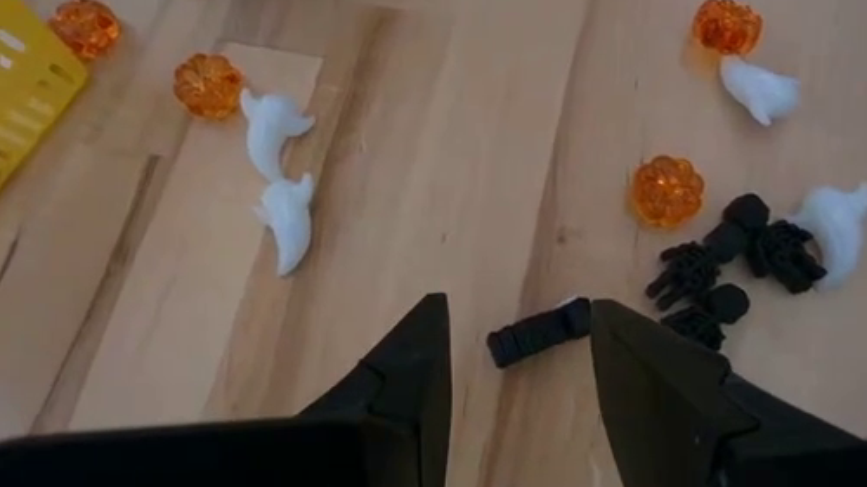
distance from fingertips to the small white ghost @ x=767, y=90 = 12.7cm
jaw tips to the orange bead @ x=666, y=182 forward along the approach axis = 7.8cm
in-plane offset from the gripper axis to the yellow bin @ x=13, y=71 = left: 17.3cm / up: 4.2cm
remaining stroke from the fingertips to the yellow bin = 9.6cm
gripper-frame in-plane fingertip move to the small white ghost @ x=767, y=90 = right: 7.8cm / up: 3.6cm
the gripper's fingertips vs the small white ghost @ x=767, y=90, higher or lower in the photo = lower
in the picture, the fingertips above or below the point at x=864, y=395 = above
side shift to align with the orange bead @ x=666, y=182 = right: 4.3cm
